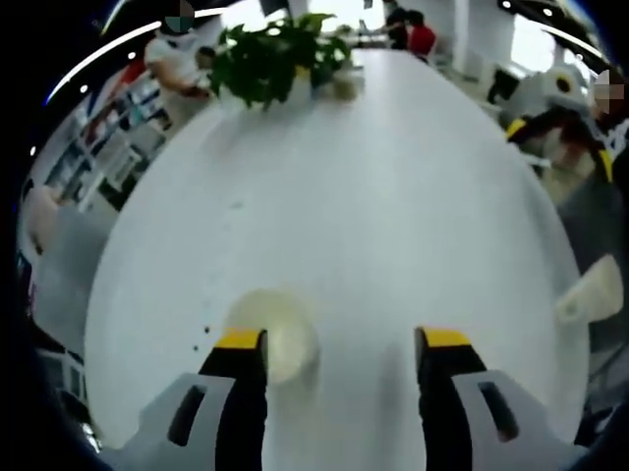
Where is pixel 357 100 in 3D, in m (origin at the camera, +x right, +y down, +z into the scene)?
(0.057, -0.386, 0.477)

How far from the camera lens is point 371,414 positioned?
0.502 ft

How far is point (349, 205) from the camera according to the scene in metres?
0.285

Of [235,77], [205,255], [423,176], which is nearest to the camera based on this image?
[205,255]

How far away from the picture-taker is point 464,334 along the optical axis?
0.180 meters

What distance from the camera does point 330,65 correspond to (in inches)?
15.68

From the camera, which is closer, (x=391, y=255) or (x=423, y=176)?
(x=391, y=255)

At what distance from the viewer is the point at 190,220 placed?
1.054 feet

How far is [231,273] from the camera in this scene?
0.254 metres

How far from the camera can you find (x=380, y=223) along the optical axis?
10.41 inches

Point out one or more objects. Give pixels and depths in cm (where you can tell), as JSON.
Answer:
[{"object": "paper cup", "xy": [273, 330]}, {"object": "leafy potted plant", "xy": [267, 61]}, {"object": "white table", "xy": [393, 196], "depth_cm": 28.5}]

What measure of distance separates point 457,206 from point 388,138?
192 mm

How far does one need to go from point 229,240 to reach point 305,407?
244 mm

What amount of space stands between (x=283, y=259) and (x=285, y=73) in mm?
412

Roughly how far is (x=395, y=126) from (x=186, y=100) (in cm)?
113.9

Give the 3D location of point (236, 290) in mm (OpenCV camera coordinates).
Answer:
(-127, 63, 240)

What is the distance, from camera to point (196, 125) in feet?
2.050

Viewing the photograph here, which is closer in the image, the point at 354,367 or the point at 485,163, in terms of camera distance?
the point at 354,367
